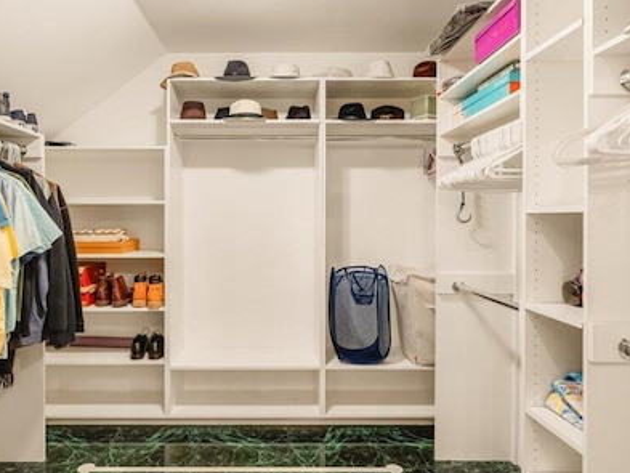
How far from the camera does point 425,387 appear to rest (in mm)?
3010

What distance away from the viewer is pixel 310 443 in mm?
2622

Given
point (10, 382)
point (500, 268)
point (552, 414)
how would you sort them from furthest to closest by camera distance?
point (500, 268), point (10, 382), point (552, 414)

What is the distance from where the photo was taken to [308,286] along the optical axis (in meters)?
3.01

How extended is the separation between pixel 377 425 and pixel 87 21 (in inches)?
107

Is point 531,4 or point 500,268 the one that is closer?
point 531,4

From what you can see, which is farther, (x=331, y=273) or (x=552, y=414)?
(x=331, y=273)

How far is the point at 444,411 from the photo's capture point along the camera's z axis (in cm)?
246

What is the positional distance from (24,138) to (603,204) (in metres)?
2.47

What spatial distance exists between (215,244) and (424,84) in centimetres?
163

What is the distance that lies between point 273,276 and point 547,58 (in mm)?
2026

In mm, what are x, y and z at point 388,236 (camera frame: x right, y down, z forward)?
(477, -6, 2973)

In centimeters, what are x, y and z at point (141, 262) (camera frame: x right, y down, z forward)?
(-112, 16, 288)

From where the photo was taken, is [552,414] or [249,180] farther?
[249,180]

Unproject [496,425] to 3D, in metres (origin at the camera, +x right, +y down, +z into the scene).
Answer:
(0.95, 0.99, 2.48)

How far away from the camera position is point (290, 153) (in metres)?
2.93

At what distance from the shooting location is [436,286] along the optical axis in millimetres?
2403

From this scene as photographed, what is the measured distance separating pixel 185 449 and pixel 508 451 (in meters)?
1.74

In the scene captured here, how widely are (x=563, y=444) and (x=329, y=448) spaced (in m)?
1.37

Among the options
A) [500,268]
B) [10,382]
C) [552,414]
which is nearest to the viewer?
[552,414]

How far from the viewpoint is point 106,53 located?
2405mm

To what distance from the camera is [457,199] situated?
2401 mm

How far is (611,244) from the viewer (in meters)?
1.20
